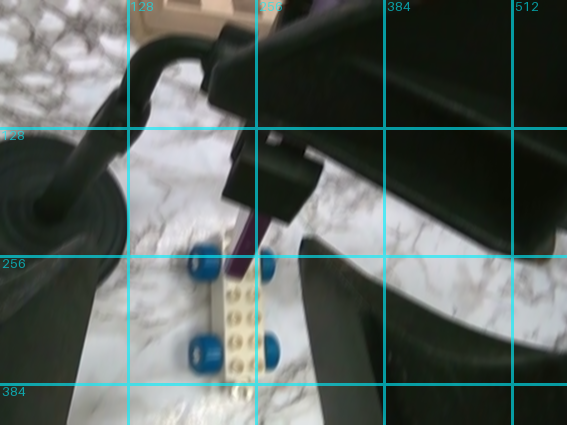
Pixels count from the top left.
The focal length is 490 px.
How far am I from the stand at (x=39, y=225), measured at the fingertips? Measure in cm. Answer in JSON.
{"result_cm": 19.1}

